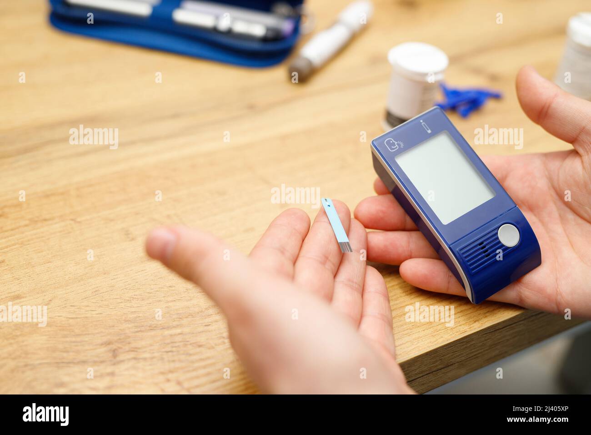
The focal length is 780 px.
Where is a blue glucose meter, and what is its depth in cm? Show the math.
Pixel: (456, 203)
Opposite edges: (398, 126), (514, 279)
Apparent size = sqrt((514 - 398)^2 + (279 - 126)^2) = 192 px
True size: about 9.3 cm
Depth = focal length * true size / apparent size = 780 * 9.3 / 192 = 37.8 cm
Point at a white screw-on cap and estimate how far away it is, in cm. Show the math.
Pixel: (418, 60)
Opposite edges: (388, 55), (447, 66)
Apparent size = sqrt((447 - 388)^2 + (66 - 55)^2) = 60 px
True size: about 3.4 cm
Depth = focal length * true size / apparent size = 780 * 3.4 / 60 = 44.2 cm
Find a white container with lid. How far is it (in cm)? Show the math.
Pixel: (413, 80)
Opposite edges: (392, 128), (427, 43)
Apparent size = sqrt((427 - 392)^2 + (128 - 43)^2) = 92 px
True size: about 5.2 cm
Depth = focal length * true size / apparent size = 780 * 5.2 / 92 = 44.1 cm
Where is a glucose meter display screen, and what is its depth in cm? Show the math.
Pixel: (444, 177)
Opposite edges: (413, 147), (475, 207)
Apparent size = sqrt((475 - 413)^2 + (207 - 147)^2) = 86 px
True size: about 4.3 cm
Depth = focal length * true size / apparent size = 780 * 4.3 / 86 = 39.0 cm
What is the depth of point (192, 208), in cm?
42.0
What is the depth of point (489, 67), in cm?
53.3
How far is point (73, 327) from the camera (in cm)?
36.5
